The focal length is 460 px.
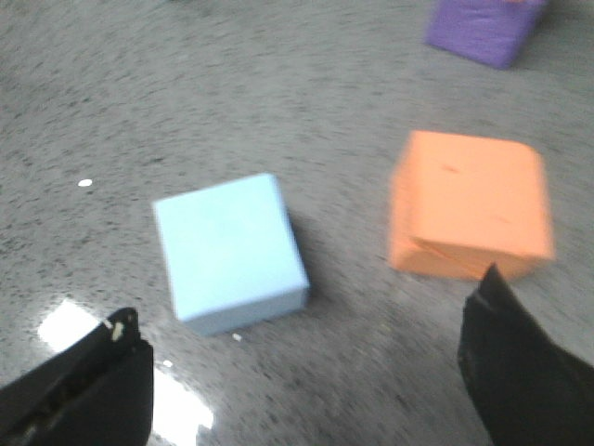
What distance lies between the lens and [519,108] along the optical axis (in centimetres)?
31.9

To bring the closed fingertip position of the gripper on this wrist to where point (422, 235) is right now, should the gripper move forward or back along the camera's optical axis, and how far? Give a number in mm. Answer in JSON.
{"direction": "forward", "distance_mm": 100}

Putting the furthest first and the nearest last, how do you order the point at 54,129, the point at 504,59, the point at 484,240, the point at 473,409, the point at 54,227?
1. the point at 504,59
2. the point at 54,129
3. the point at 54,227
4. the point at 473,409
5. the point at 484,240

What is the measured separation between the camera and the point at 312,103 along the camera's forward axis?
31.4 cm

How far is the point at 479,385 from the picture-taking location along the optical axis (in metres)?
0.105

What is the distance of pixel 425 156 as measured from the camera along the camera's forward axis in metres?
0.233

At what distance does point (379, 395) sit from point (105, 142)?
0.225 m

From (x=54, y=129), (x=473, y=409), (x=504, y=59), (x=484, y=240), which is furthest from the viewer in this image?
(x=504, y=59)

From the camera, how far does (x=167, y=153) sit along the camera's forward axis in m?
0.294

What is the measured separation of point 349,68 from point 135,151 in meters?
0.159

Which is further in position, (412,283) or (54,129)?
(54,129)

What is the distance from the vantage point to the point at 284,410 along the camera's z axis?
242mm

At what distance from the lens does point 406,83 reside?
32.4cm

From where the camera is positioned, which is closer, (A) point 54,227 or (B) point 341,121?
(A) point 54,227

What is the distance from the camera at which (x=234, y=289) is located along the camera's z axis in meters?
0.203

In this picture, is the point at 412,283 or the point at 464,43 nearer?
the point at 412,283

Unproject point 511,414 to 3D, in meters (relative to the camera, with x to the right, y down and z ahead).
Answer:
(0.043, 0.040, 0.092)

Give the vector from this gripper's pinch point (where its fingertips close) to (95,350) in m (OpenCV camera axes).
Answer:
(-0.042, -0.005, -0.025)

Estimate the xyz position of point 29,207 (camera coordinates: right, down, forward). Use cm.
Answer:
(-15.8, -0.3, 27.5)

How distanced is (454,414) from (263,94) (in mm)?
228

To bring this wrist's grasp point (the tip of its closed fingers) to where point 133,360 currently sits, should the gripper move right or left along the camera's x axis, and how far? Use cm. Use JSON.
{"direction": "left", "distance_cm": 4.0}

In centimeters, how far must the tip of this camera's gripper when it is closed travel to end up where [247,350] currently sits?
14.6

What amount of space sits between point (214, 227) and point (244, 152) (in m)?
0.096

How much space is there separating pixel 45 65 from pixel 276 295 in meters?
0.241

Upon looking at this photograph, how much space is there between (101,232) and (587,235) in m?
0.295

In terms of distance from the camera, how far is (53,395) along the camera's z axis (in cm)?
7.7

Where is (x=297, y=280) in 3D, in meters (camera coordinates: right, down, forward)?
(0.002, 0.031, 0.206)
